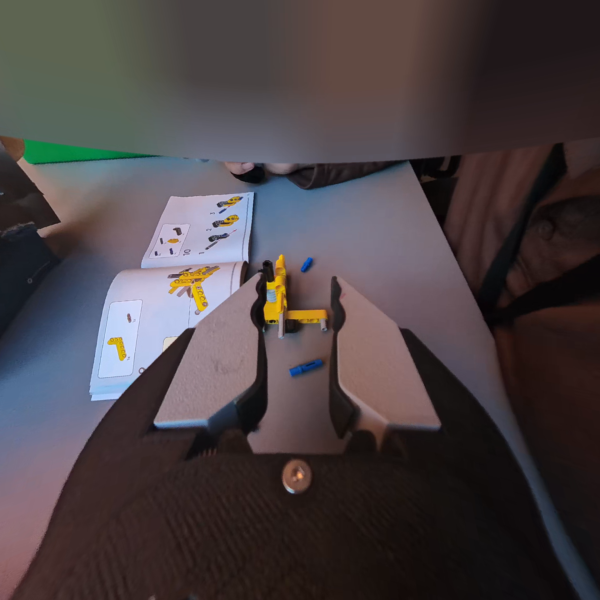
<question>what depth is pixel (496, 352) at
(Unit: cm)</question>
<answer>18.2 centimeters.</answer>
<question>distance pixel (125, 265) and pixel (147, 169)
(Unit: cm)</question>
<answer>18.8 centimeters.</answer>
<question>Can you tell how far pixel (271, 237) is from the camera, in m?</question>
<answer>0.262 meters.</answer>
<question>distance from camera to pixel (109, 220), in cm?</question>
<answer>28.5 centimeters.</answer>
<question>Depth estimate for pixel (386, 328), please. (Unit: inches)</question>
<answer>3.7 inches.</answer>
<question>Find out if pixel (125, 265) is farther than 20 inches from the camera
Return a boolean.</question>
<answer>False</answer>
